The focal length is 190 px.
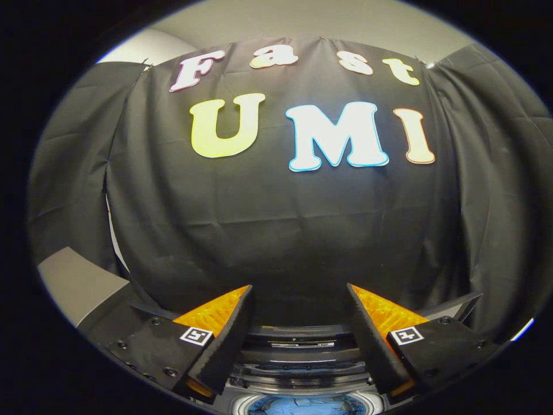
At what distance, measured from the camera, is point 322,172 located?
62.6cm

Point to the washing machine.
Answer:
[299, 360]

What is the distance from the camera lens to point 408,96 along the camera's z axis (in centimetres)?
55.8

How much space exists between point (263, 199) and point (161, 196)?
0.446 meters

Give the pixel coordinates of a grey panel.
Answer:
[77, 283]

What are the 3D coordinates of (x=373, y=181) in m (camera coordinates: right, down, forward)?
(0.341, -0.111, 0.602)

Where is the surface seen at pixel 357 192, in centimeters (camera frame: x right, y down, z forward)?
(28.0, -6.1, 61.3)

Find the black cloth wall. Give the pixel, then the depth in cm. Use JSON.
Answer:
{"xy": [287, 225], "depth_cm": 66.2}

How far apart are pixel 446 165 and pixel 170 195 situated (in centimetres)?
117.2

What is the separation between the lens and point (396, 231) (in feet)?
2.005

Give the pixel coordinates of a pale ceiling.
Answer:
(310,21)

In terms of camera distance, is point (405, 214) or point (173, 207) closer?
point (405, 214)

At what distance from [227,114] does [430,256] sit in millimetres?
1131

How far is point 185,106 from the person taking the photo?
666 millimetres

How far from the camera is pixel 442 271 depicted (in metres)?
0.585

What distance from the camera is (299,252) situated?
2.179 ft

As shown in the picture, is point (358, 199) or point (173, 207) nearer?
point (358, 199)

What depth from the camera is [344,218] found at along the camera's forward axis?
627 millimetres

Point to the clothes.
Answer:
(305, 405)

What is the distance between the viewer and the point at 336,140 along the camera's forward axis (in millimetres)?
605

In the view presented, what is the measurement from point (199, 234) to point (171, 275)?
29.8 cm
